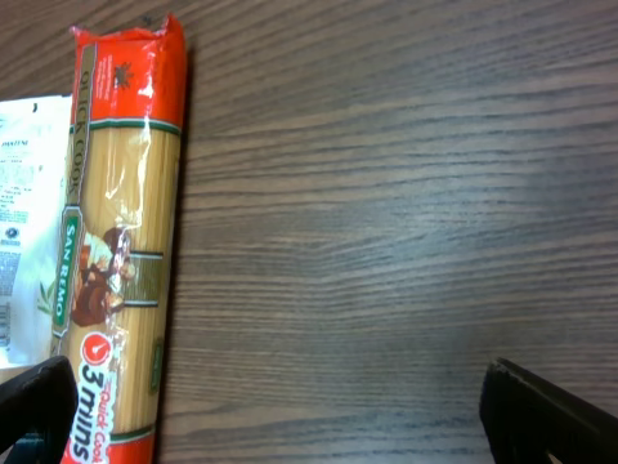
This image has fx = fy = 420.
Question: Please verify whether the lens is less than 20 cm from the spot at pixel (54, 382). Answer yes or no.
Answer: yes

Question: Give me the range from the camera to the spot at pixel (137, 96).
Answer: approx. 23.7 cm

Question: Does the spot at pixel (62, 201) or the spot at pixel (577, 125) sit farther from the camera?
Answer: the spot at pixel (62, 201)

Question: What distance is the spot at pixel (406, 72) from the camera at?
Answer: approx. 22.5 cm

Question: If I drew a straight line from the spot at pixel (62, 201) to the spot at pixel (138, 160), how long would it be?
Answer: approx. 8.2 cm

